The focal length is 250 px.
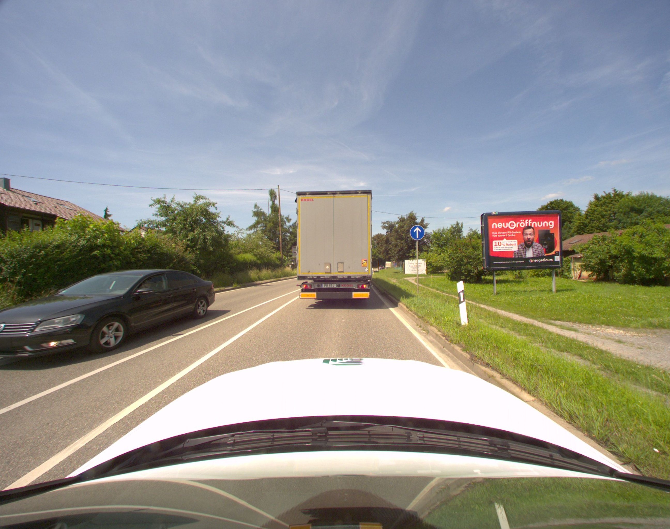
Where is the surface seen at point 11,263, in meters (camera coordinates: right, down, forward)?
(-9.74, 0.02, 7.43)

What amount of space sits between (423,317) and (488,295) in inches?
301

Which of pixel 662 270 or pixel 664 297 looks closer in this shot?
pixel 664 297

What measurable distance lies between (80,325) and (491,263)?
14505 millimetres

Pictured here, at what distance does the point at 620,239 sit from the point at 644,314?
891 centimetres

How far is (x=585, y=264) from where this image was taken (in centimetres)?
1688

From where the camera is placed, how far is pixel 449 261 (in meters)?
19.5

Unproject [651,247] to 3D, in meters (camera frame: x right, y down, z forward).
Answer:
(15.86, -0.76, 12.77)

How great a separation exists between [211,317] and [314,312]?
120 inches

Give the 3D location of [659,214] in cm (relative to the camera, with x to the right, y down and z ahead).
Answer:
(4173, -621, 3274)

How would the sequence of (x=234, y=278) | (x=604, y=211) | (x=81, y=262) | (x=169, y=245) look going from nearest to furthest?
(x=81, y=262) < (x=169, y=245) < (x=234, y=278) < (x=604, y=211)

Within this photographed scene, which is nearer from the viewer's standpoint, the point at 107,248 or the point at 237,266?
the point at 107,248

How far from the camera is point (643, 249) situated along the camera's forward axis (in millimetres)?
12845

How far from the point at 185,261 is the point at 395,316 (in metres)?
12.7

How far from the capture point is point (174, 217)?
53.6 ft

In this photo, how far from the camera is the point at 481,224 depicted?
12.5 metres

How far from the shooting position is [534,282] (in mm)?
17049

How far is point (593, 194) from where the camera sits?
3981cm

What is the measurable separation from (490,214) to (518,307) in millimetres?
4928

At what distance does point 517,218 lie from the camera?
485 inches

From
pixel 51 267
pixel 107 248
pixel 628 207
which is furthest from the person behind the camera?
pixel 628 207

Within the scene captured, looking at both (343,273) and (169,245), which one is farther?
(169,245)

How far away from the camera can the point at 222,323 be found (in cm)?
671
